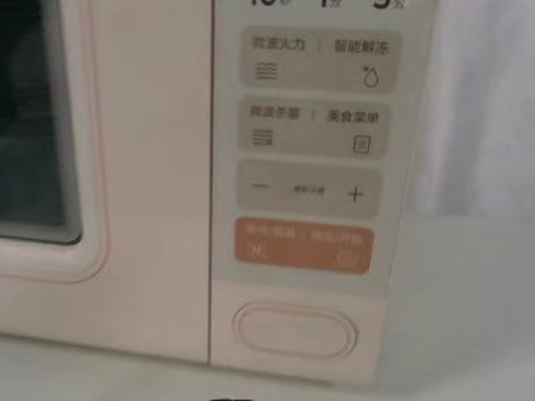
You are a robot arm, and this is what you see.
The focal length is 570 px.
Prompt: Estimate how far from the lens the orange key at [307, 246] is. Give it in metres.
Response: Somewhere near 0.244 m.

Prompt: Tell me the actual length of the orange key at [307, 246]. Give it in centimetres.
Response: It's 5.8 cm long.

